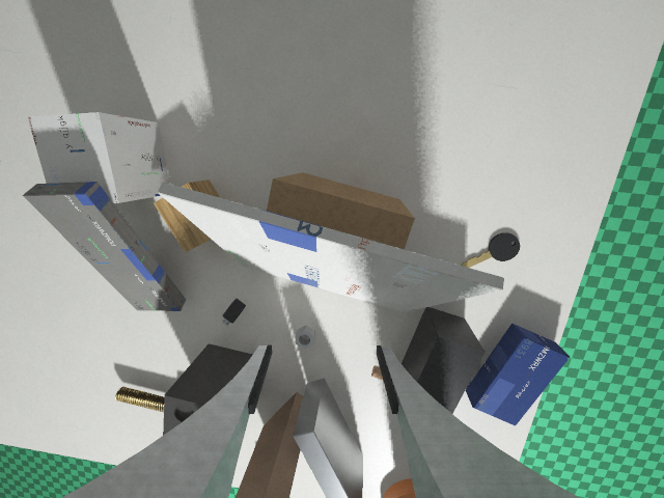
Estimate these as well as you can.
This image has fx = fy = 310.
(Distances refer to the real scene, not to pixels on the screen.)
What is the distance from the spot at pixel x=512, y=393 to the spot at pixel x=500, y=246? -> approx. 14.1 centimetres
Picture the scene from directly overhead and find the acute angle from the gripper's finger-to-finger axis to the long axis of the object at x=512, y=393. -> approx. 68°
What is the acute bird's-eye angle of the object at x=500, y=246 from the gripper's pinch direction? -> approx. 40°
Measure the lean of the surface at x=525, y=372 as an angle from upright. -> approx. 90°
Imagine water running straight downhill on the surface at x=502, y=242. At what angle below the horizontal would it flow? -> approx. 0°
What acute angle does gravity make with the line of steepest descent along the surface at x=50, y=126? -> approx. 90°
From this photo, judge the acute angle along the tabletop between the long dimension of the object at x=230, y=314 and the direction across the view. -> approx. 52°
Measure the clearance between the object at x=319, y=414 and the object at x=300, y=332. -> approx. 4.5 centimetres
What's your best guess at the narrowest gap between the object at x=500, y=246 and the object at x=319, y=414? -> approx. 18.7 centimetres
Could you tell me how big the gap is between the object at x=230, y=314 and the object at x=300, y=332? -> approx. 6.0 centimetres
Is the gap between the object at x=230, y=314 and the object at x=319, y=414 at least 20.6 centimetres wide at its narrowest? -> no
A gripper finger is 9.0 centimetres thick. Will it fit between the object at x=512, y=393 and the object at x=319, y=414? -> yes
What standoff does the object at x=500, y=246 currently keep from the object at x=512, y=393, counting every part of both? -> approx. 6.5 centimetres
